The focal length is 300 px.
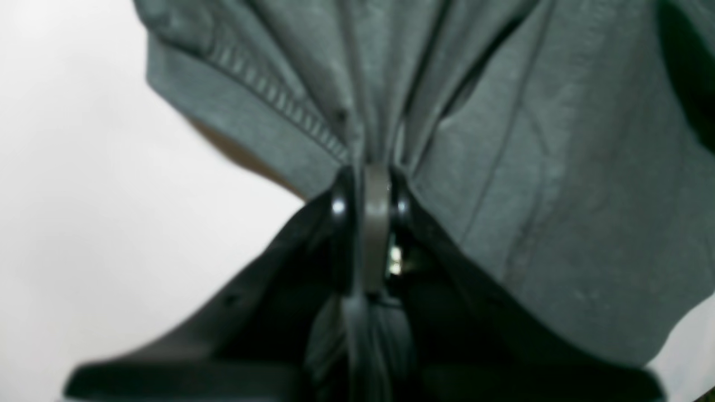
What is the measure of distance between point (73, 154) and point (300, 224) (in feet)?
0.367

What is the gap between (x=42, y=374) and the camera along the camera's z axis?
13.8 centimetres

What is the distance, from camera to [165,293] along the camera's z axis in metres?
0.132

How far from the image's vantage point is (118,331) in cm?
13.4

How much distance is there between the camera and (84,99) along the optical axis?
0.402ft

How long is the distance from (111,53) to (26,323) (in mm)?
127

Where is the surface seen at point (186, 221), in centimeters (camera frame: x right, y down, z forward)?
(-7.5, 0.8, 12.8)

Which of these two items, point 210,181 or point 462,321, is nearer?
point 462,321

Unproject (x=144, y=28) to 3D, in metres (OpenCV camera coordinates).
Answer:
(-0.087, -0.070, 0.119)

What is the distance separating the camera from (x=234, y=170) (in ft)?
0.410

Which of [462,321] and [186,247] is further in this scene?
[186,247]

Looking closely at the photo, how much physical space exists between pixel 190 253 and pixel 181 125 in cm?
5.4

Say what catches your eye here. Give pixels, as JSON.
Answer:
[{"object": "t-shirt", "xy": [559, 195]}]

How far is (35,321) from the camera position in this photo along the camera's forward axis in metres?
0.134

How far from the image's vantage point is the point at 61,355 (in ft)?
0.447

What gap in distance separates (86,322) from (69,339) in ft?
0.042

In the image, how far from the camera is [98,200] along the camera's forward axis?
12.7 cm
